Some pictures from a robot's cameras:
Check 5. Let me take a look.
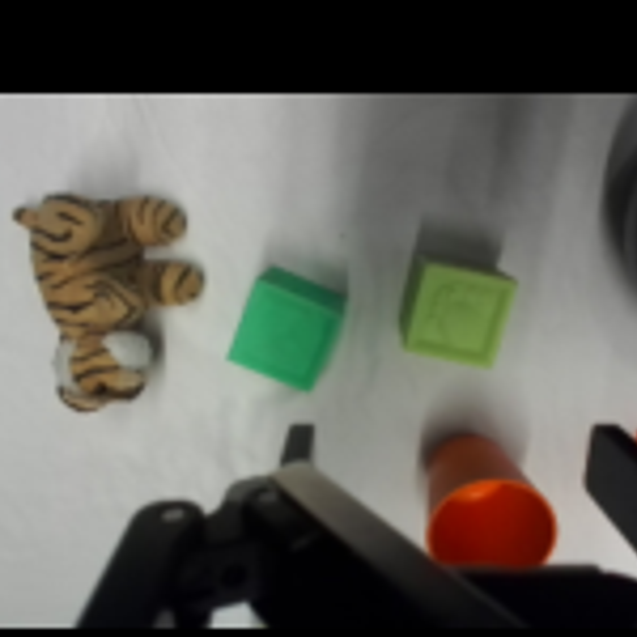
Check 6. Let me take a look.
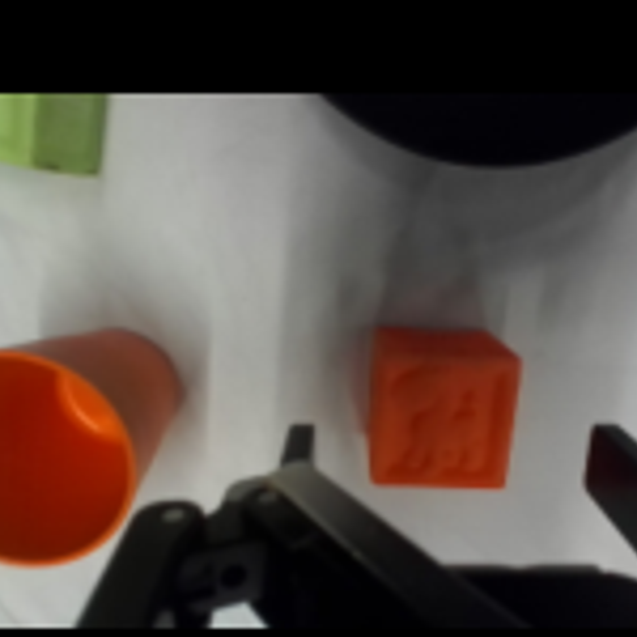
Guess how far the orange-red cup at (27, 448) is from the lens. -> The z-distance from the camera to the orange-red cup at (27, 448) is 8.7 inches.
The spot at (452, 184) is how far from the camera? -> The spot at (452, 184) has a depth from the camera of 8.8 inches.
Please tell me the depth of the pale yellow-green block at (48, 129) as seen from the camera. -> The pale yellow-green block at (48, 129) appears at a camera distance of 7.5 inches.
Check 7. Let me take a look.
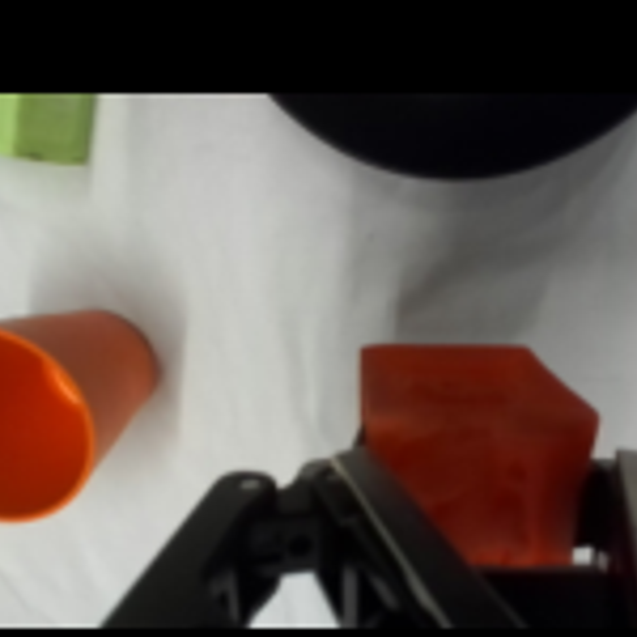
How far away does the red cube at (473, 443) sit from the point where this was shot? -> In this image, the depth of the red cube at (473, 443) is roughly 4.5 inches.
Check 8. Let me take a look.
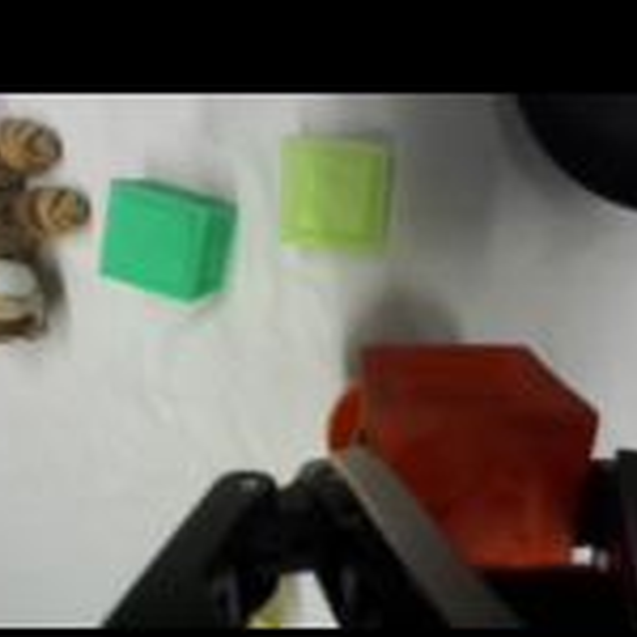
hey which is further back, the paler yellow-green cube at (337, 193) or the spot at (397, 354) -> Comparing the paler yellow-green cube at (337, 193) with the spot at (397, 354), the object at greater depth is the paler yellow-green cube at (337, 193).
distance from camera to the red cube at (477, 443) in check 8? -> The estimated depth of the red cube at (477, 443) in check 8 from the camera is 4.5 inches.
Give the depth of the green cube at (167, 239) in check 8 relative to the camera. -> The estimated depth of the green cube at (167, 239) in check 8 from the camera is 11.6 inches.
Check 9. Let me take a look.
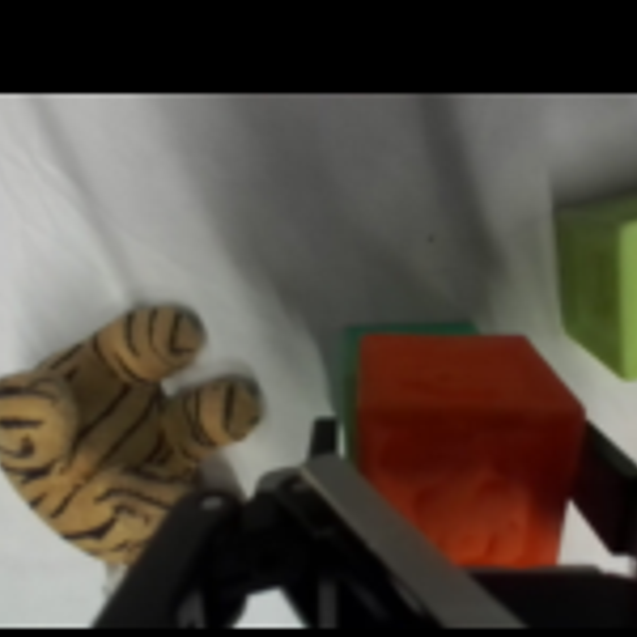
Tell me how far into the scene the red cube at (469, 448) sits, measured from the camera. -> In this image, the depth of the red cube at (469, 448) is roughly 4.6 inches.
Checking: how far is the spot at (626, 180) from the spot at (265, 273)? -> The distance from the spot at (626, 180) to the spot at (265, 273) is 5.8 inches.
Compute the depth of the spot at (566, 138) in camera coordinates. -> Looking through the camera, the spot at (566, 138) is about 7.7 inches away.
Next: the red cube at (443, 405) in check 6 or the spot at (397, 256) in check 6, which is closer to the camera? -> When the red cube at (443, 405) in check 6 and the spot at (397, 256) in check 6 are compared by distance to the camera, the closer is the red cube at (443, 405) in check 6.
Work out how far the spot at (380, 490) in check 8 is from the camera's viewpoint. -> The scene depth at the spot at (380, 490) in check 8 is 3.8 inches.
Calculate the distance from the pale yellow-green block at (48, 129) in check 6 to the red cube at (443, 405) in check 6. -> From the pale yellow-green block at (48, 129) in check 6 to the red cube at (443, 405) in check 6 it is 6.7 inches.
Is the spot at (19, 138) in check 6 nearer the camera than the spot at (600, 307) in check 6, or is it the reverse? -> Out of the spot at (19, 138) in check 6 and the spot at (600, 307) in check 6, closest to the camera is the spot at (19, 138) in check 6.
